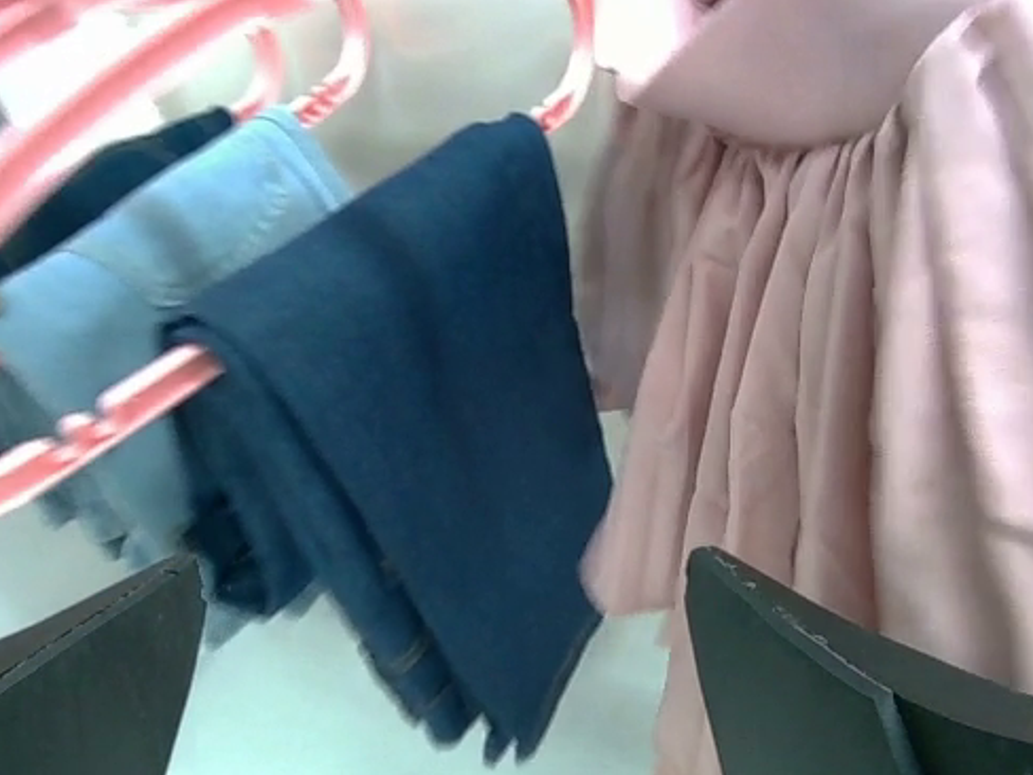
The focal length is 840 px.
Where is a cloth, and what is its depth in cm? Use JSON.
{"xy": [399, 426], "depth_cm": 32.6}
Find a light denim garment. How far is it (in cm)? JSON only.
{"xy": [70, 325], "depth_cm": 35.3}
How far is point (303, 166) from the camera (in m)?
0.463
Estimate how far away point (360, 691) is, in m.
0.623
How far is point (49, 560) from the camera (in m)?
0.633
